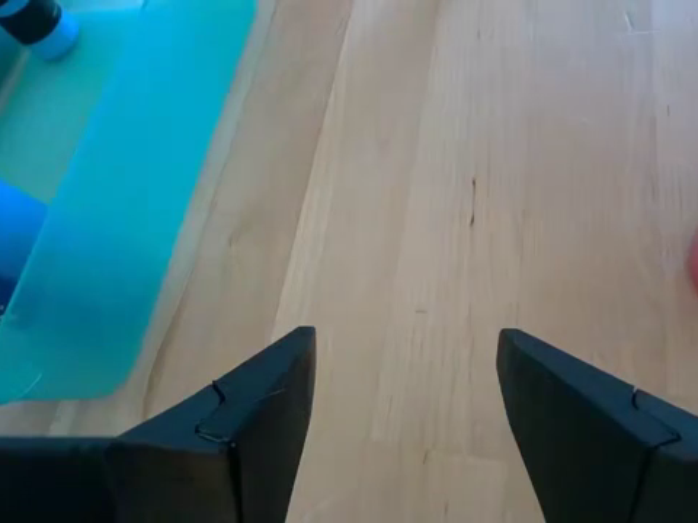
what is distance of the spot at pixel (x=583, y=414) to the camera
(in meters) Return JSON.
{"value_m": 0.070}
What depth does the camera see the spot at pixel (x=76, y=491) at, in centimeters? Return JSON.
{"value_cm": 3.6}
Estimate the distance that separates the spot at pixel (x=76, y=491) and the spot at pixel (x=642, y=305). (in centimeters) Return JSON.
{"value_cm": 16.9}
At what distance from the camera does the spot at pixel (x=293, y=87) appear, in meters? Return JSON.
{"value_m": 0.241}
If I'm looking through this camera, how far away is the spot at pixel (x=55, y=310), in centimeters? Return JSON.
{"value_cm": 15.9}
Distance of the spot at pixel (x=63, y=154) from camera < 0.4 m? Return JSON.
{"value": true}
